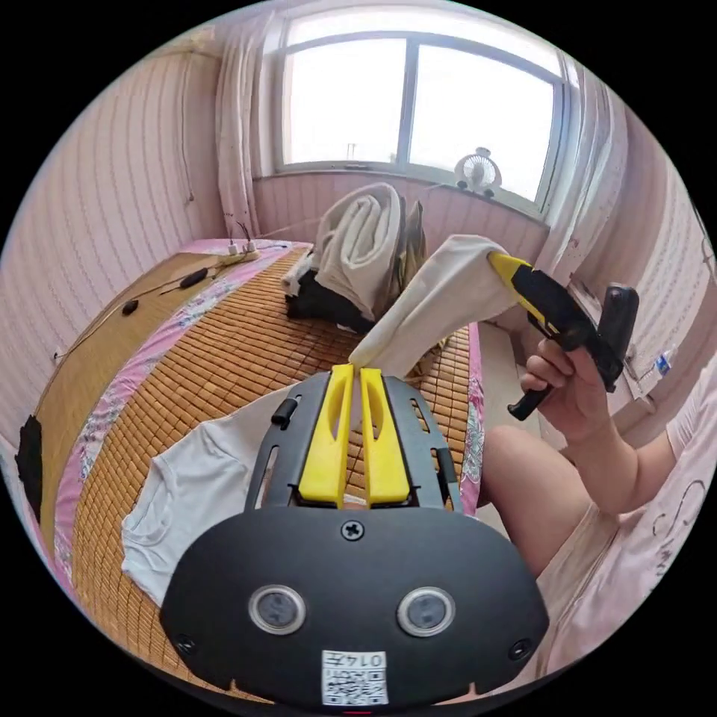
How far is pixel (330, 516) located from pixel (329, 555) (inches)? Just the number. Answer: 0.4
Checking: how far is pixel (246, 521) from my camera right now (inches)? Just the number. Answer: 1.7
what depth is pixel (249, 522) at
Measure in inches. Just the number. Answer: 1.7
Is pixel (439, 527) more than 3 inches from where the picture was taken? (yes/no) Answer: no
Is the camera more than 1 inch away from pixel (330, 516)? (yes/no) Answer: yes
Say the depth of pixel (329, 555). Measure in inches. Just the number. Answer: 1.6
